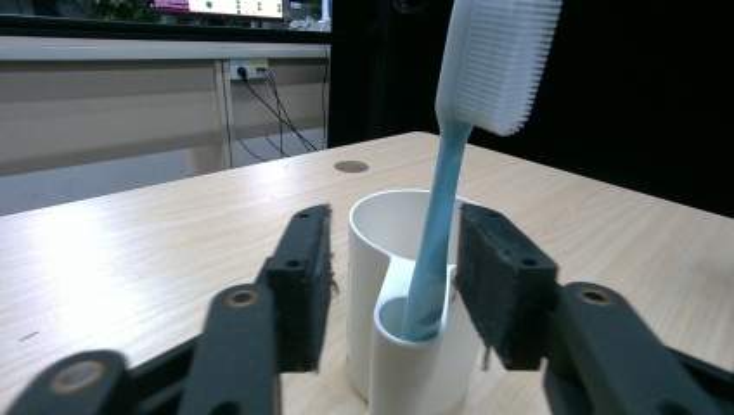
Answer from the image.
Is the blue handle at 438,225 nearer to the camera than the spot at 201,248, or the other way round?
blue handle at 438,225
how far apart the blue handle at 438,225 and the spot at 324,97
Answer in centimetres.
188
From where this photo was taken, how far away is the spot at 324,97 (centimetres)?
187
How far are the spot at 16,121 and the spot at 154,95 from each other (centimetres)?
40
How do the spot at 265,75 and the spot at 16,121 compare, which is closer to the camera?
spot at 16,121
